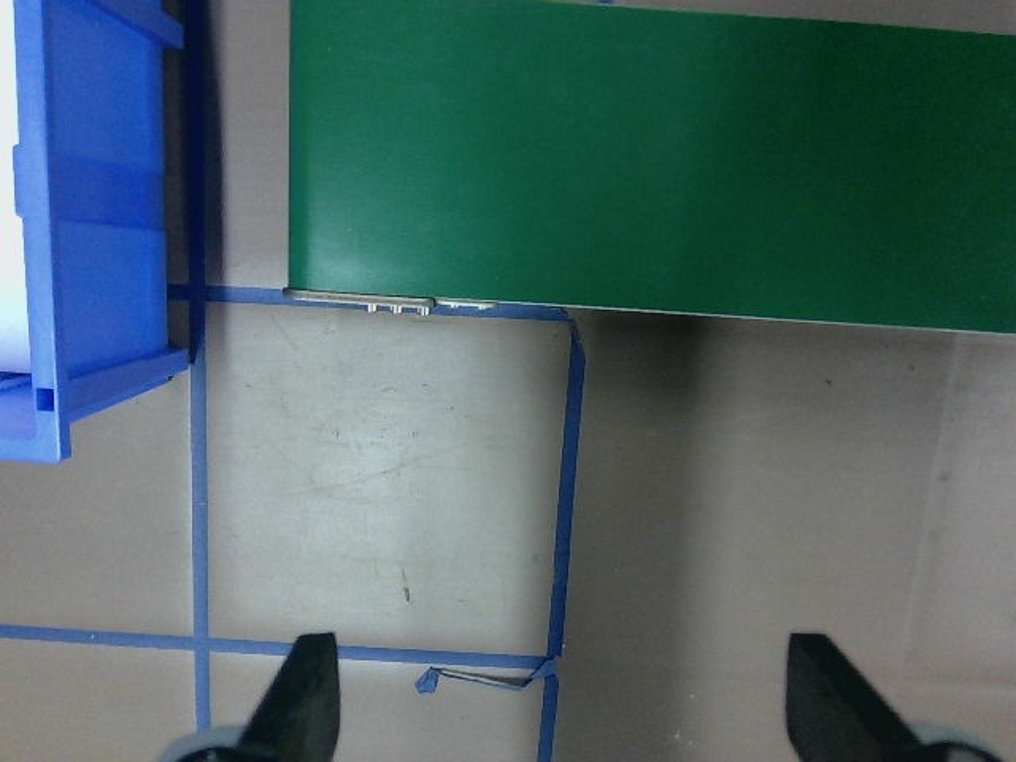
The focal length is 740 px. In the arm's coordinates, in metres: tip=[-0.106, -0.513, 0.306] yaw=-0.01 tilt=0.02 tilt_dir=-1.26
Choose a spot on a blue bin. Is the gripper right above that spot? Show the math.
Blue bin: pixel (89, 159)
Spot straight below the gripper: (532, 410)
Gap right in the picture ≈ -0.216 m
Gap up in the picture ≈ 0.144 m
Picture right, in the arm's axes = (cos(yaw), sin(yaw)) = (cos(-0.01), sin(-0.01)) = (1.000, -0.010)
Picture up, in the arm's axes = (-sin(yaw), cos(yaw)) = (0.010, 1.000)
Move = gap right * picture right + gap up * picture up = -0.216 * (1.000, -0.010) + 0.144 * (0.010, 1.000) = (-0.215, 0.146) m
New position = tip + move = (-0.106, -0.513) + (-0.215, 0.146) = (-0.321, -0.367) m
Length of the move = sqrt((-0.215)^2 + 0.146^2) = 0.260 m
Lined up (within 0.02 m)? 0.260 >= 0.02, so no
